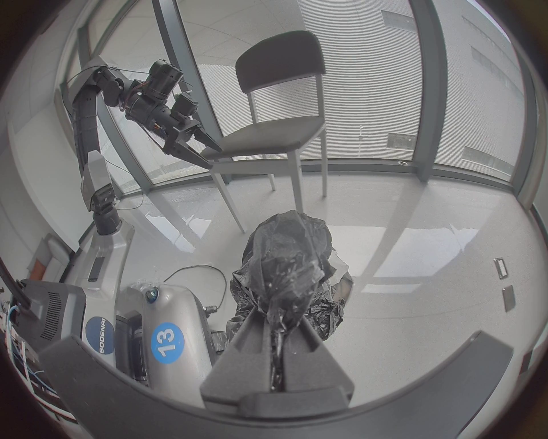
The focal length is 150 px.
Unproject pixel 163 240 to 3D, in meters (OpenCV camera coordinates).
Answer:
(-0.770, 0.149, 0.888)

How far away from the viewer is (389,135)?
0.745 meters

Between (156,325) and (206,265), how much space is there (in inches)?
16.67

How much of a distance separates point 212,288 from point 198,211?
24.66 inches

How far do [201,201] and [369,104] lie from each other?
4.469ft

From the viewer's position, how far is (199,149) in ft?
3.983

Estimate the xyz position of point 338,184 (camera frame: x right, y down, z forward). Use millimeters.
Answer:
(407, -221, 872)

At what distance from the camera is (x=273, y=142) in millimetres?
329

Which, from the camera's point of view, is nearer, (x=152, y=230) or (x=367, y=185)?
(x=367, y=185)

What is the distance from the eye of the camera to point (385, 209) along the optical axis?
0.651 m

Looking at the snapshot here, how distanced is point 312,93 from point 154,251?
4.745ft

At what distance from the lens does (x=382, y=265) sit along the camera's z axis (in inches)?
18.79

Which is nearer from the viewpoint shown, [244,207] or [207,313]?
[207,313]

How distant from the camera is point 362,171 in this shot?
90.8cm

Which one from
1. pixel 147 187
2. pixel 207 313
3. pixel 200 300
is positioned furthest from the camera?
pixel 147 187

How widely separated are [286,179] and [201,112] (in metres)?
0.766

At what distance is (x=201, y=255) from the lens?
0.728 metres

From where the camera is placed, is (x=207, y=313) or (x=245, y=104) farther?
(x=245, y=104)

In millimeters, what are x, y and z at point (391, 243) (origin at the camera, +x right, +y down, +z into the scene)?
(505, 102, 528)

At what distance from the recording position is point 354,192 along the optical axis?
79.4cm

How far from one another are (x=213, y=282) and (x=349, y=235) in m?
0.643

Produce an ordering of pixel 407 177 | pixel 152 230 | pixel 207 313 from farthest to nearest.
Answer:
pixel 152 230
pixel 407 177
pixel 207 313

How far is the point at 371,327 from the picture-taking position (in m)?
0.351
